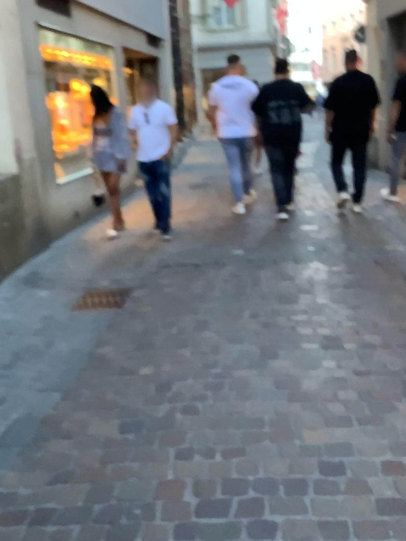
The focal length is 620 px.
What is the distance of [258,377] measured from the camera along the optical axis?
3068 millimetres

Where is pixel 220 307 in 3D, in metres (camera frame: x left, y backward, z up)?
(-0.12, -4.04, -0.24)

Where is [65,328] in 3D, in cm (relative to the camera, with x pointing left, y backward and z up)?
(87, -398, -36)

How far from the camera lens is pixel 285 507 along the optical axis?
2.09 m

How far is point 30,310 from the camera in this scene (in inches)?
170

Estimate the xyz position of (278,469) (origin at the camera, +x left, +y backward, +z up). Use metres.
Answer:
(-0.27, -2.30, -0.72)

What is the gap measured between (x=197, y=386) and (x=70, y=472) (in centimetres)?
80

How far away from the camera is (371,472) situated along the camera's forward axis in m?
2.24

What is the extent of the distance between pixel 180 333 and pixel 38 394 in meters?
0.92

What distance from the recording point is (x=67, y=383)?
3206mm

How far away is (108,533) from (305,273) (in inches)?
107

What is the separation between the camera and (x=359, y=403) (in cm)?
275

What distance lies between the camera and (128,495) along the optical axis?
2.23m

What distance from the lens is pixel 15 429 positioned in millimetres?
2799

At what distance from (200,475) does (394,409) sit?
919 millimetres

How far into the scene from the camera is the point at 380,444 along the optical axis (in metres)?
2.43
